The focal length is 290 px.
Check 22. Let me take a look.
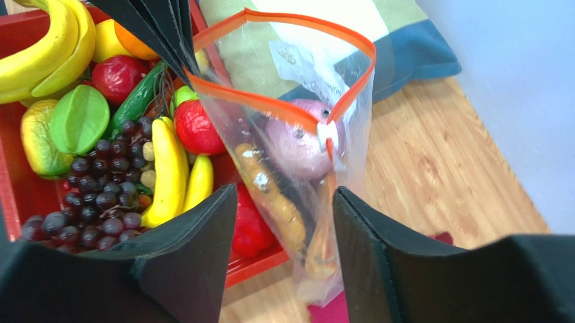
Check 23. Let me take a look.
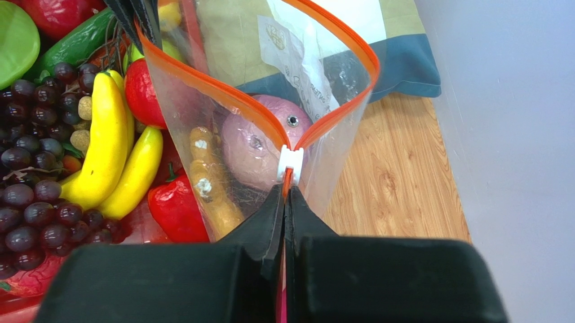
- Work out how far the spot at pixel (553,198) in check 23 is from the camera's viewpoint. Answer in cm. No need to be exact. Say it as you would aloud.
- forty-one centimetres
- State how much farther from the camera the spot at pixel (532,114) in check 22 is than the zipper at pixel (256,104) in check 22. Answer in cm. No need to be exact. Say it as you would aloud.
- twenty-seven centimetres
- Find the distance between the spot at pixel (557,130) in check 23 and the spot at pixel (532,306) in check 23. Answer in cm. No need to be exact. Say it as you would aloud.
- twenty-nine centimetres
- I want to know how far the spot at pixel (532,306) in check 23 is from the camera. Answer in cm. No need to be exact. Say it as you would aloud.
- forty-seven centimetres
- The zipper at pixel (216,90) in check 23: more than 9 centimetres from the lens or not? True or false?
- true
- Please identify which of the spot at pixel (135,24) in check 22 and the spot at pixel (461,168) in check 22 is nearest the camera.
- the spot at pixel (135,24) in check 22
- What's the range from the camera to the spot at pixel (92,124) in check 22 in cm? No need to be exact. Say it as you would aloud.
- thirty-six centimetres
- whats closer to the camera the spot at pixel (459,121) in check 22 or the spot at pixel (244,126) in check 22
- the spot at pixel (244,126) in check 22
